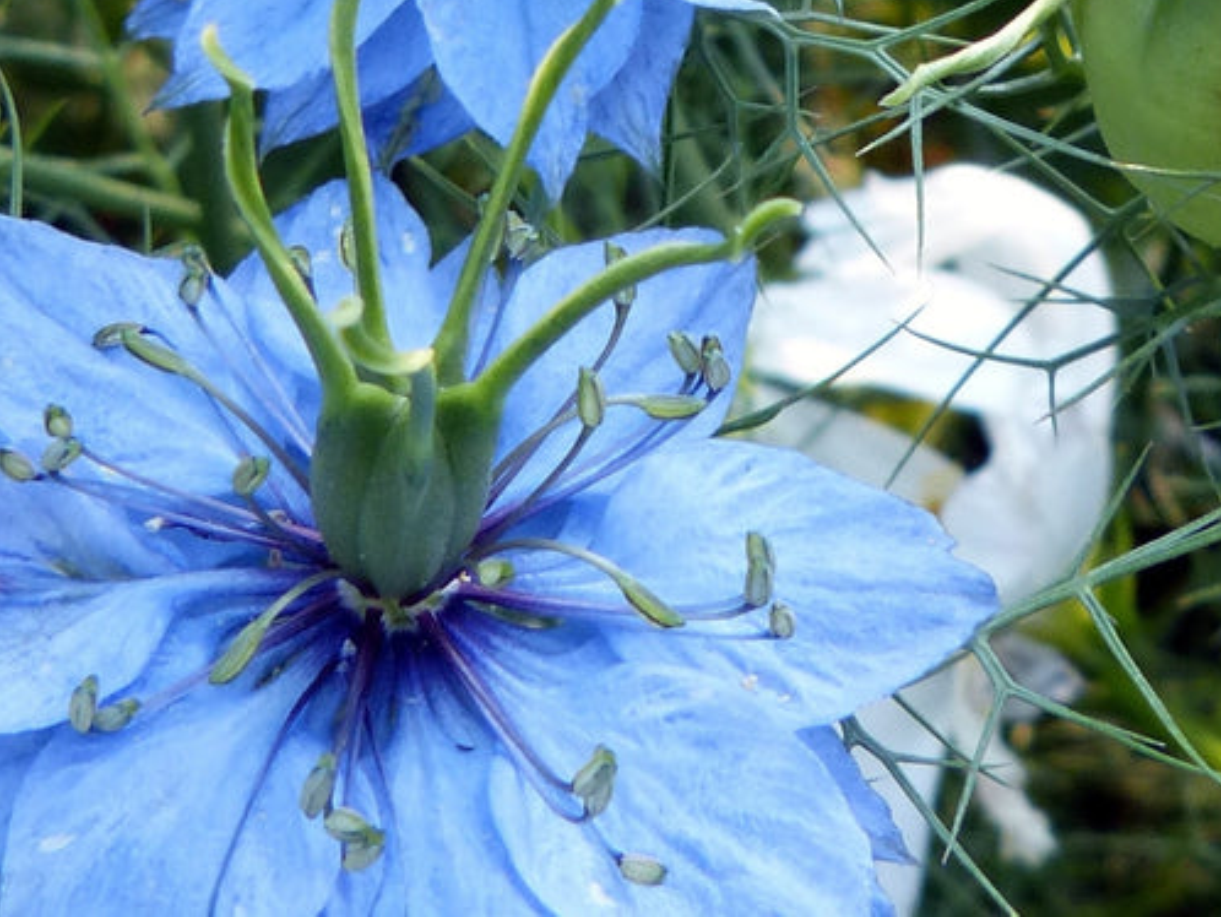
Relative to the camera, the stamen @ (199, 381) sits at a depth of 15.6 cm.
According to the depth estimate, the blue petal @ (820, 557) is 15.8 cm from the camera.
